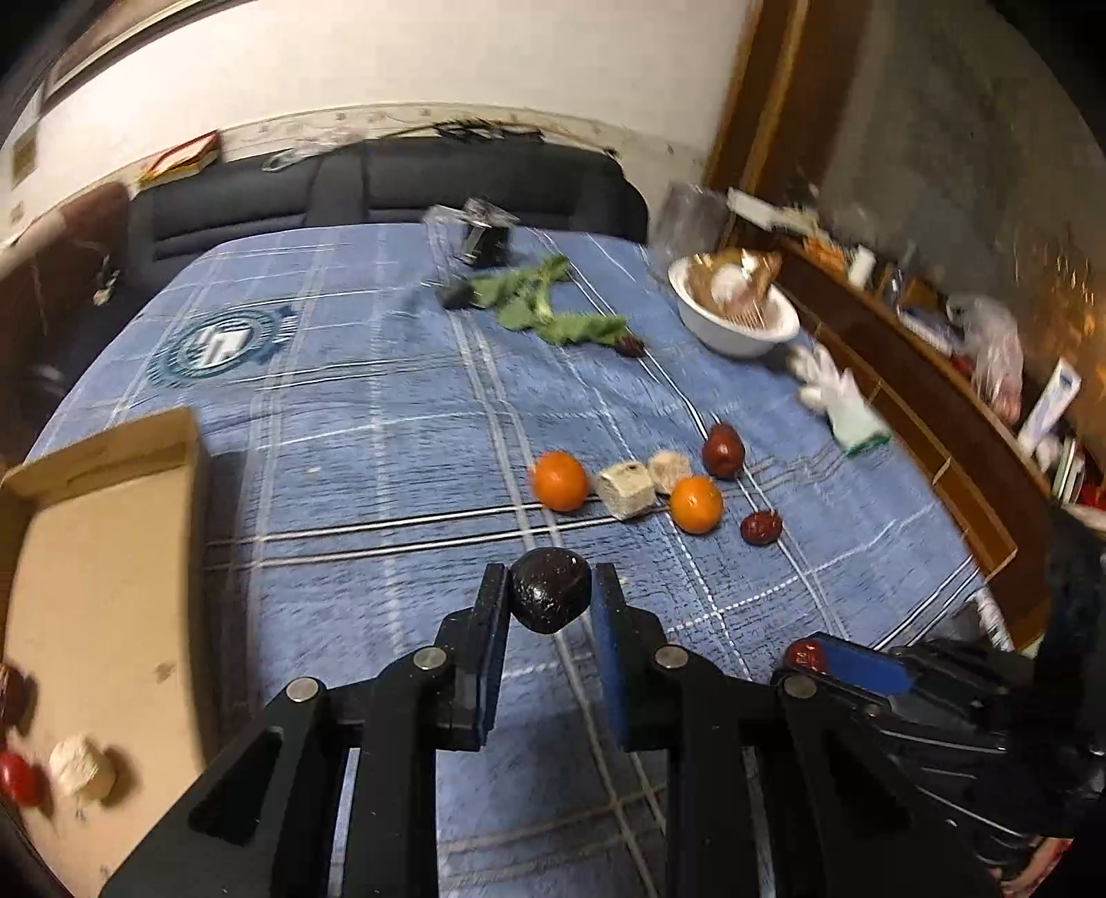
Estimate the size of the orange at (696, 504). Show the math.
True span: about 3.3 cm
Edge pixels: (696, 476), (696, 534)
Span in pixels = 534 - 476 = 58 px
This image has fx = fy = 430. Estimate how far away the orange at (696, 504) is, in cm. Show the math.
Depth = focal length * true span / span in pixels = 430 * 3.3 / 58 = 24.5 cm
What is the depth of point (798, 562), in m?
0.235
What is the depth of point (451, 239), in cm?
51.5
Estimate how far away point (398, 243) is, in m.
0.485
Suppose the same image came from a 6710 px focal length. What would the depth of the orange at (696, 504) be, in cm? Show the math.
Depth = focal length * true span / span in pixels = 6710 * 3.3 / 58 = 381.8 cm
